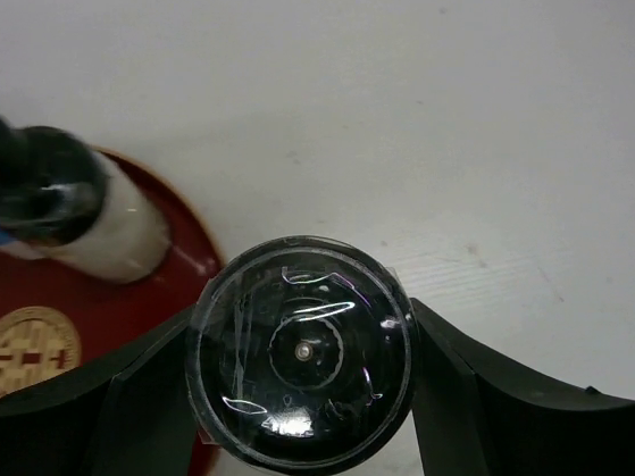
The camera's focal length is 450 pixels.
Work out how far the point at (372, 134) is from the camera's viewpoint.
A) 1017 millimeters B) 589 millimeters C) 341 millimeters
C

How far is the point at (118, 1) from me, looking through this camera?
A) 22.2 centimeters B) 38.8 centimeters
B

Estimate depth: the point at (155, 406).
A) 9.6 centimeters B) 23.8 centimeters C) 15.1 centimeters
A

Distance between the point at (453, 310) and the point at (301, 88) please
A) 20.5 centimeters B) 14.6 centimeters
A

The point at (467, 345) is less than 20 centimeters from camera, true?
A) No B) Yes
B

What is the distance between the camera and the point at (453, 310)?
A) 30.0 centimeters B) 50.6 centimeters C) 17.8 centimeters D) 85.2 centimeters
A

